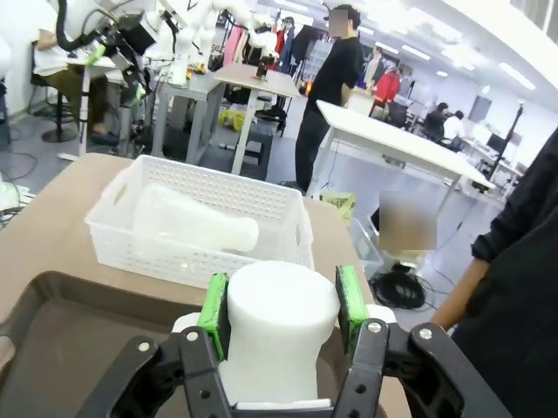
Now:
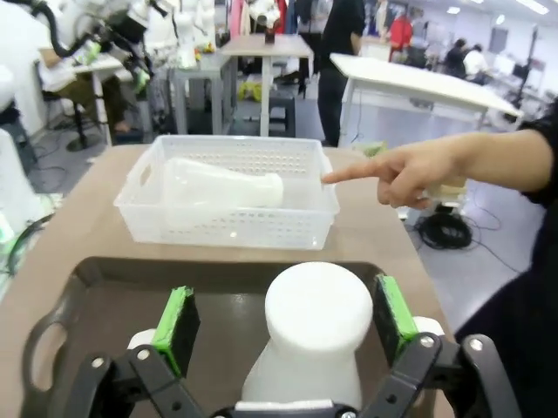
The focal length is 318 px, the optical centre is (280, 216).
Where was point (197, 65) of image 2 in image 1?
[186, 84]
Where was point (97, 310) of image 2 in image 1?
[51, 329]
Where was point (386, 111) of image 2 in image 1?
[358, 163]
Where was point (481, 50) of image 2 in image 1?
[462, 117]
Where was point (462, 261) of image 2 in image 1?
[413, 321]
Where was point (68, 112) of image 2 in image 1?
[51, 100]
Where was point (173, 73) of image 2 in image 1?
[161, 86]
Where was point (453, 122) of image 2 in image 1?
[422, 182]
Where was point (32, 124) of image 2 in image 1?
[14, 104]
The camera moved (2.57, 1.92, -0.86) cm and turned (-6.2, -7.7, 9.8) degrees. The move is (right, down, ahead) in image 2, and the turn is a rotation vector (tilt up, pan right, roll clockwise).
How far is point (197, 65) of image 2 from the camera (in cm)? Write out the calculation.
In image 1: (186, 84)
Lens distortion: too large to triangulate
Depth: about 200.8 cm
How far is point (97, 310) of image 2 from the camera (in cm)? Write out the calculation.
In image 1: (51, 329)
Lens distortion: too large to triangulate
Depth: about 32.1 cm
